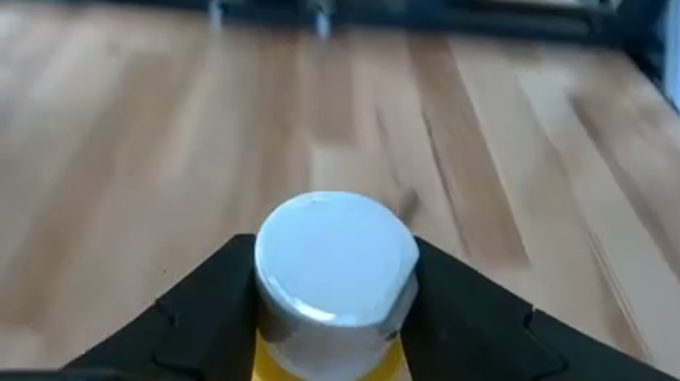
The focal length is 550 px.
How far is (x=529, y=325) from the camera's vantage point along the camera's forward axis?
2.89 inches

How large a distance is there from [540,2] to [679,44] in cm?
14.8

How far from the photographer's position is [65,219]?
1.023 ft

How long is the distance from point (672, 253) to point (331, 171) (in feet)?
0.72

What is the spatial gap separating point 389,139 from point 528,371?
1.184ft

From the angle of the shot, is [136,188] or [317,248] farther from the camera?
[136,188]

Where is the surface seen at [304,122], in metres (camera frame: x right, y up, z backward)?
(-0.028, 0.052, -0.420)

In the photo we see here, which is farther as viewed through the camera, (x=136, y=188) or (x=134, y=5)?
(x=134, y=5)

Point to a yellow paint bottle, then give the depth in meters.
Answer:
[316, 324], 0.081 meters

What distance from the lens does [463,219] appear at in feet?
1.19

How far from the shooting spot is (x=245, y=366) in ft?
0.29

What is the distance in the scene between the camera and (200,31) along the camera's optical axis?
513mm

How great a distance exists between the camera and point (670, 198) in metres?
0.41

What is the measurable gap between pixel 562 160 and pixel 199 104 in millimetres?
278

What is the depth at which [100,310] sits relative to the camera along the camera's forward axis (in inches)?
10.66

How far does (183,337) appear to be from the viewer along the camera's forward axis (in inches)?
2.56

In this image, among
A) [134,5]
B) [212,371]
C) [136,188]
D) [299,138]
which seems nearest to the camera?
[212,371]

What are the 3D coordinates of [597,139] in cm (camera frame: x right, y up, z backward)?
(20.2, 4.1, -45.6)
